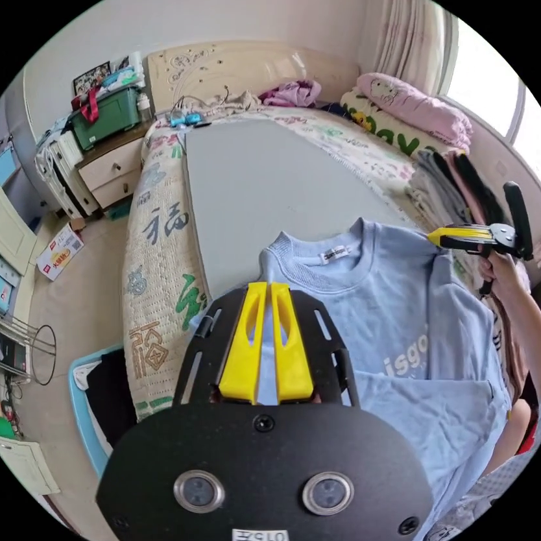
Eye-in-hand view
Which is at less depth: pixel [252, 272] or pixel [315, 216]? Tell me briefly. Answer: Pixel [252, 272] is in front.
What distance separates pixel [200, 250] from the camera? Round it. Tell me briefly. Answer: 12 in or so.
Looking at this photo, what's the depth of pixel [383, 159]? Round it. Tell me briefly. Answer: Looks like 26 in.
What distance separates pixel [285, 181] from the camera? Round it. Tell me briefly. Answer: Roughly 18 in.
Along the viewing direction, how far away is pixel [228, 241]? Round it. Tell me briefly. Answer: 13 in or so.
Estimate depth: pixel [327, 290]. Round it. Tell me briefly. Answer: Somewhere near 11 in.
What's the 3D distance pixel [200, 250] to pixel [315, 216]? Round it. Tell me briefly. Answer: approx 10 in
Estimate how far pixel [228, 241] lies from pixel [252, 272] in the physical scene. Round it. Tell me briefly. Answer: 3 in or so.
